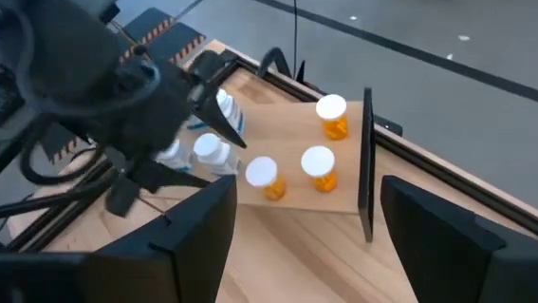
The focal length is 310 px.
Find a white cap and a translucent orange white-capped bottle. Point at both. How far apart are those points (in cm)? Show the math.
White cap: pixel (318, 160), depth: about 41.0 cm
Translucent orange white-capped bottle: pixel (330, 107), depth: about 45.1 cm
Difference across the image: about 7.6 cm
Depth difference = 45.1 - 41.0 = 4.1 cm
Total distance = sqrt(difference across the image^2 + depth difference^2) = sqrt(7.6^2 + 4.1^2) = 8.6 cm
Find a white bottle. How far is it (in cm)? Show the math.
Position in the image: (214, 152)
Opposite edges: (197, 138), (237, 172)
Apparent size = sqrt((237 - 197)^2 + (172 - 138)^2) = 52 px
Actual size: about 8.2 cm
Distance from the camera = focal length * actual size / apparent size = 310 * 8.2 / 52 = 48.9 cm
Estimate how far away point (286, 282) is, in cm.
53.8
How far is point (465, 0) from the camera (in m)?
1.97
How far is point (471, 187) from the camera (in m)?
0.53
